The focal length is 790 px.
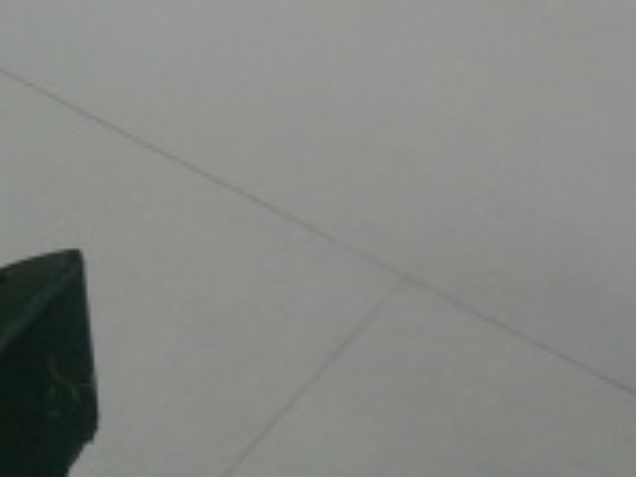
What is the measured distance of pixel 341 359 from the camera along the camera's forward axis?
17.3cm

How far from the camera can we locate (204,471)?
158 mm

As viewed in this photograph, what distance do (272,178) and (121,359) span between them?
66 millimetres

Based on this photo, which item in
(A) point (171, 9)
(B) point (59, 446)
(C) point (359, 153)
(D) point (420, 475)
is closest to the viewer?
(B) point (59, 446)

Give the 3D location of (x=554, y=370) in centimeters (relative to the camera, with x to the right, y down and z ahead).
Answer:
(5.1, 2.8, 16.5)

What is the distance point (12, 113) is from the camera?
25.1cm

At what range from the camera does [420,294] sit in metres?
0.184

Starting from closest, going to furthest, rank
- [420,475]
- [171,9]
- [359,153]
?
[420,475], [359,153], [171,9]

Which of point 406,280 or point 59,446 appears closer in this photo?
point 59,446

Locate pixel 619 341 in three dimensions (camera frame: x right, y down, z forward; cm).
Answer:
(6.6, 2.3, 16.9)

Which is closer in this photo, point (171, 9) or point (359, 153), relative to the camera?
point (359, 153)

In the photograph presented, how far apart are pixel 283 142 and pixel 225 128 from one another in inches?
0.76

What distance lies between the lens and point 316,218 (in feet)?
0.672

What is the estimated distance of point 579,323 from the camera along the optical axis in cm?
17.3

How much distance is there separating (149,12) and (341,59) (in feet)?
0.259

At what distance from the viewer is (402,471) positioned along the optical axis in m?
0.154

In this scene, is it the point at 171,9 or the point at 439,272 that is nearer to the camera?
the point at 439,272

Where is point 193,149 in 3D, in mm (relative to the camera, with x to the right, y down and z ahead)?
(-36, -26, 229)

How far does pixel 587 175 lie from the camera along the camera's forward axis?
0.671 feet

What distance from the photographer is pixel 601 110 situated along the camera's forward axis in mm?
222

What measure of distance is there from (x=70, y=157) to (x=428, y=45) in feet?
0.381

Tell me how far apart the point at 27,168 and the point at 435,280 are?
0.410ft

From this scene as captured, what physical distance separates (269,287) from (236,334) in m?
0.015
